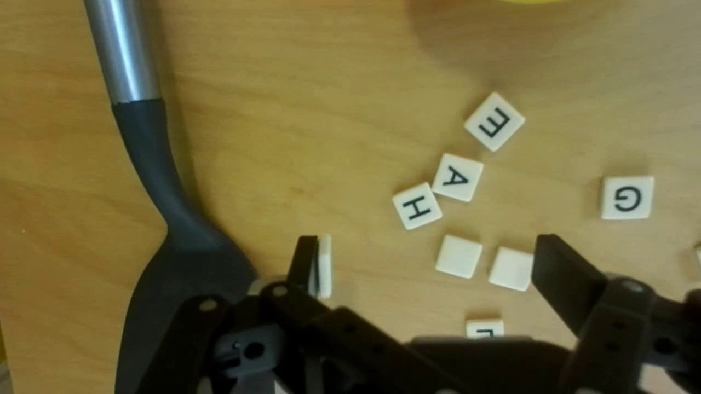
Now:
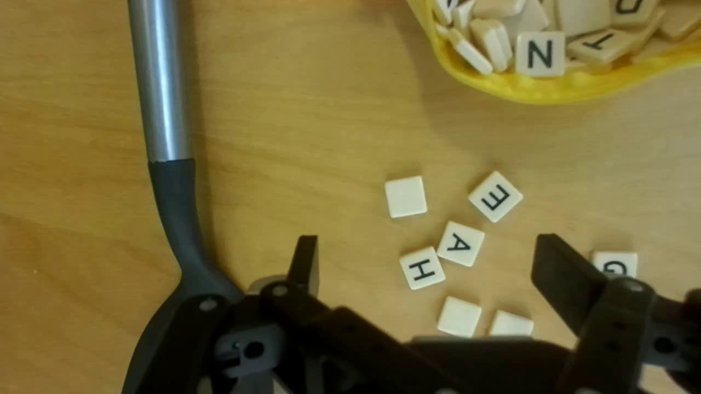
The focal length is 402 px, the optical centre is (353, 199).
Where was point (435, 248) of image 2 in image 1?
[429, 184]
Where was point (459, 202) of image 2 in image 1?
[454, 130]
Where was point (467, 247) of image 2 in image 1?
[465, 180]
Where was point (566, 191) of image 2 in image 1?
[574, 111]
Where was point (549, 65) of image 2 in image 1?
out of view
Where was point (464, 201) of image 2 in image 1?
[459, 129]
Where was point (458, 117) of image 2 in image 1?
[450, 33]
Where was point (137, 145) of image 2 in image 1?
[104, 90]
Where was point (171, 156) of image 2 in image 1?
[135, 96]
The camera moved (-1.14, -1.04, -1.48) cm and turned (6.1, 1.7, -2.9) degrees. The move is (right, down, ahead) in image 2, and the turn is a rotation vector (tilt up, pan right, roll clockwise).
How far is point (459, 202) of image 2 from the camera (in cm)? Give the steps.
Same point in image 1: (454, 130)
Lens distortion: small
Without the rotation = (454, 130) rotated by (-6.1, -1.7, 2.9) degrees = (443, 179)
Shift in y = 179 - 202 = -23 px
Pixels from centre = 179 - 199 = -20 px
Depth = (focal length * move down - pixels from centre * move ahead) / shift = (402 * (-1.04) - (-20) * (-1.48)) / (-23) = (-418.08 - 29.6) / (-23) = -447.68 / (-23) = 19.5 cm
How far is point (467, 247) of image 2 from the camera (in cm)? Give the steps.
Same point in image 1: (465, 180)
Lens distortion: small
Without the rotation = (465, 180) rotated by (-6.1, -1.7, 2.9) degrees = (452, 228)
Shift in y = 228 - 247 = -19 px
Pixels from centre = 228 - 199 = 29 px
Depth = (focal length * move down - pixels from centre * move ahead) / shift = (402 * (-1.04) - 29 * (-1.48)) / (-19) = (-418.08 - (-42.92)) / (-19) = -375.16 / (-19) = 19.7 cm
